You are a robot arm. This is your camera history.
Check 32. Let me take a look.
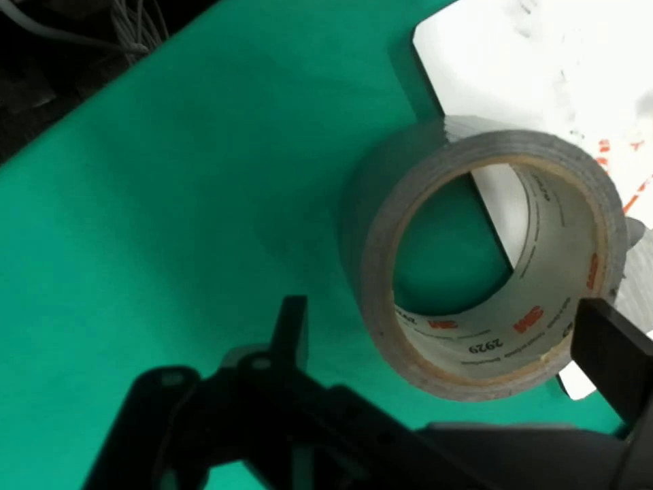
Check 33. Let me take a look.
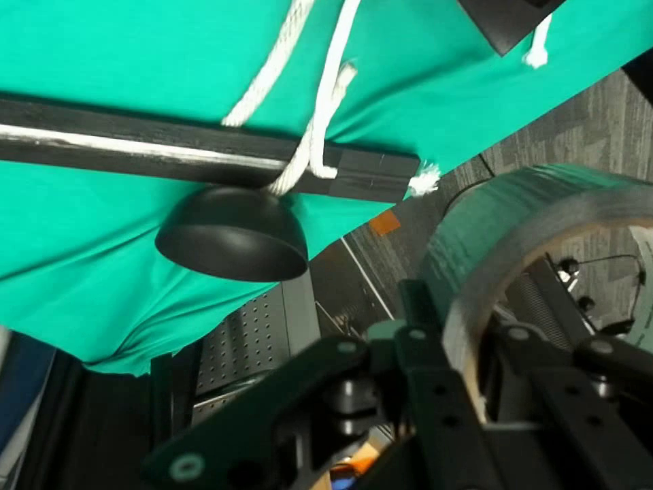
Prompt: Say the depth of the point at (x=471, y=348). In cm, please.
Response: 13.3 cm

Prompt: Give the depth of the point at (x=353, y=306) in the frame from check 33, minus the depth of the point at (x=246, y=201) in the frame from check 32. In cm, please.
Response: 203.4 cm

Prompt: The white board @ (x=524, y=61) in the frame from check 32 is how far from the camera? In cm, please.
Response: 19.7 cm

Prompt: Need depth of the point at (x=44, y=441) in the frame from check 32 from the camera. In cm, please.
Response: 21.0 cm

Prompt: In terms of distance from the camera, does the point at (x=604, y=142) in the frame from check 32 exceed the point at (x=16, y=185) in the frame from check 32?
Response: Yep

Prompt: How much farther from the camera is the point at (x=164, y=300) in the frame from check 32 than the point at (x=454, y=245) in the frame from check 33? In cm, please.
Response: 5.6 cm

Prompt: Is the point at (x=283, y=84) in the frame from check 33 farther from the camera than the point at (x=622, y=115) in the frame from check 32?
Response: Yep

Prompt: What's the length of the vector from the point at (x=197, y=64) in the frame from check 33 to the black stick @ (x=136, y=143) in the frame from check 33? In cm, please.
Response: 9.8 cm

